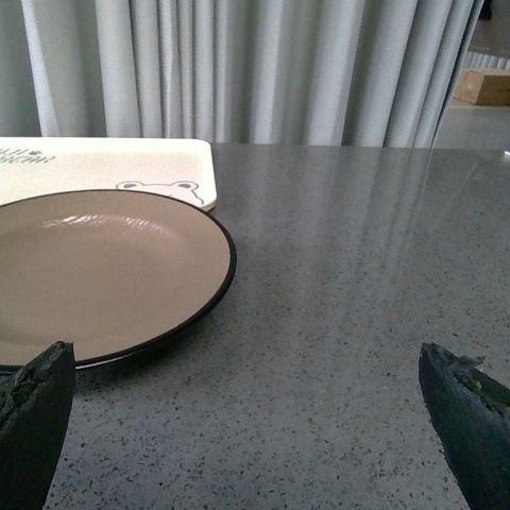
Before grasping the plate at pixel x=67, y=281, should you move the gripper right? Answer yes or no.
no

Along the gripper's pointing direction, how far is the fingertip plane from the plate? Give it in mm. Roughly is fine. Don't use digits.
one hundred ninety-five millimetres

